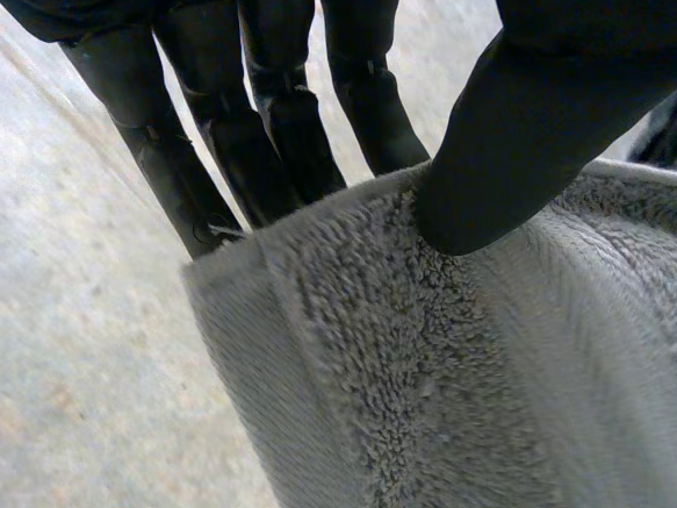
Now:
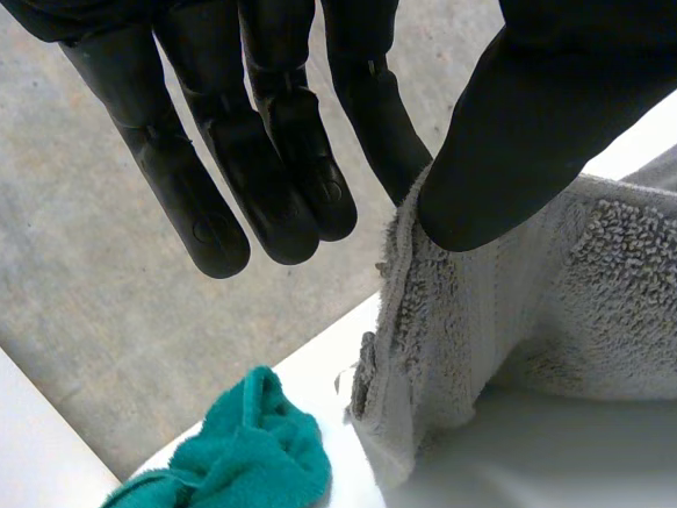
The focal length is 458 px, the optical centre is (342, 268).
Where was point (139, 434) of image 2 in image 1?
out of view
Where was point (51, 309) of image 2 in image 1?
out of view
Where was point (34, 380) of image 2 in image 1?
out of view
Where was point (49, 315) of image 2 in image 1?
out of view
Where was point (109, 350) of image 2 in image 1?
out of view
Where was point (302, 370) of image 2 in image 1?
out of view
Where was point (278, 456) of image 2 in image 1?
out of view
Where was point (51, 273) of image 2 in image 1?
out of view
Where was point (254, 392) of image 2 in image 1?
out of view
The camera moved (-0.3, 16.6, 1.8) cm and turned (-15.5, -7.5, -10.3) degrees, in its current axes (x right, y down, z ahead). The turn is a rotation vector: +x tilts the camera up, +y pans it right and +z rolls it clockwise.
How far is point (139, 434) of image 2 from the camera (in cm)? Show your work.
In image 1: out of view, so can't triangulate
Depth by eye ≈ 63.7 cm
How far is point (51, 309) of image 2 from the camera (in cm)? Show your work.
In image 1: out of view, so can't triangulate
Depth by eye ≈ 59.9 cm
